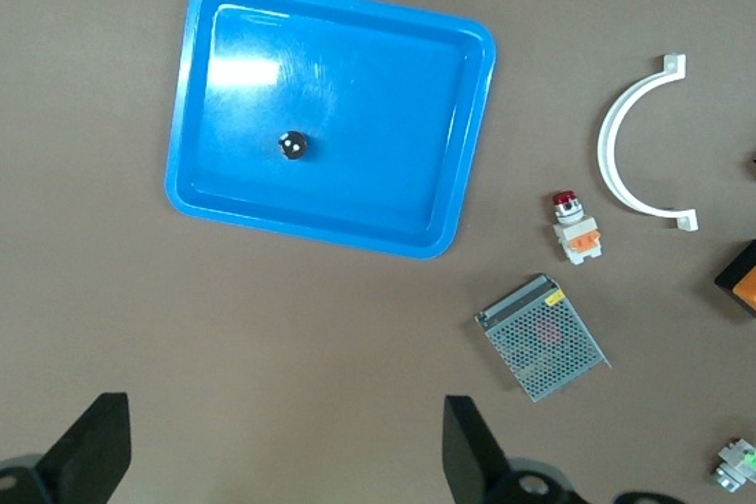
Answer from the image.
| the capacitor at x=292, y=146 up/down from approach axis (gripper frame) | Up by 11 centimeters |
| the capacitor at x=292, y=146 offset from the jaw tips along pointing direction | 42 centimeters |
